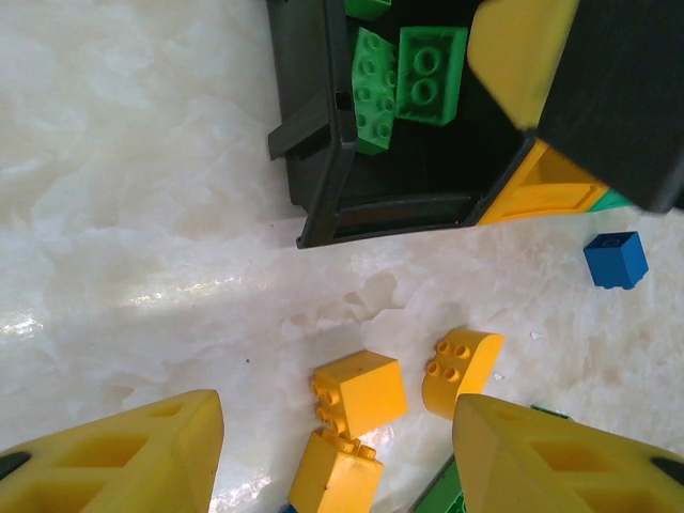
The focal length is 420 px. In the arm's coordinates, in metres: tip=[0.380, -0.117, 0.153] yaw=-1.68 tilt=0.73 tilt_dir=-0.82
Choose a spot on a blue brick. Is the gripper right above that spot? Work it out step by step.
Blue brick: at (616, 259)
Where the gripper would land: (199, 343)
Gap right in the picture ~ 0.338 m
Gap up in the picture ~ 0.055 m
Picture right, in the arm's axes = (cos(yaw), sin(yaw)) = (cos(-1.68), sin(-1.68)) = (-0.109, -0.994)
Picture up, in the arm's axes = (-sin(yaw), cos(yaw)) = (0.994, -0.109)
Move = gap right * picture right + gap up * picture up = 0.338 * (-0.109, -0.994) + 0.055 * (0.994, -0.109) = (0.018, -0.342) m
Target = tip + move = (0.380, -0.117) + (0.018, -0.342) = (0.398, -0.459) m
Distance to move = sqrt(0.018**2 + (-0.342)**2) = 0.342 m
Lined up (within 0.02 m)? 0.342 >= 0.02, so no
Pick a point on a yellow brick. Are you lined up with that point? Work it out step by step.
Yellow brick: at (357, 389)
Where the gripper would land: (199, 343)
Gap right in the picture ~ 0.075 m
Gap up in the picture ~ -0.024 m
Picture right, in the arm's axes = (cos(yaw), sin(yaw)) = (cos(-1.68), sin(-1.68)) = (-0.109, -0.994)
Picture up, in the arm's axes = (-sin(yaw), cos(yaw)) = (0.994, -0.109)
Move = gap right * picture right + gap up * picture up = 0.075 * (-0.109, -0.994) + (-0.024) * (0.994, -0.109) = (-0.032, -0.072) m
Target = tip + move = (0.380, -0.117) + (-0.032, -0.072) = (0.348, -0.189) m
Distance to move = sqrt((-0.032)**2 + (-0.072)**2) = 0.079 m
Lined up (within 0.02 m)? 0.079 >= 0.02, so no
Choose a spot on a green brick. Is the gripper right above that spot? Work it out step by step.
Green brick: at (431, 50)
Where the gripper would land: (199, 343)
Gap right in the picture ~ 0.103 m
Gap up in the picture ~ 0.155 m
Picture right, in the arm's axes = (cos(yaw), sin(yaw)) = (cos(-1.68), sin(-1.68)) = (-0.109, -0.994)
Picture up, in the arm's axes = (-sin(yaw), cos(yaw)) = (0.994, -0.109)
Move = gap right * picture right + gap up * picture up = 0.103 * (-0.109, -0.994) + 0.155 * (0.994, -0.109) = (0.143, -0.119) m
Target = tip + move = (0.380, -0.117) + (0.143, -0.119) = (0.523, -0.236) m
Distance to move = sqrt(0.143**2 + (-0.119)**2) = 0.186 m
Lined up (within 0.02 m)? 0.186 >= 0.02, so no
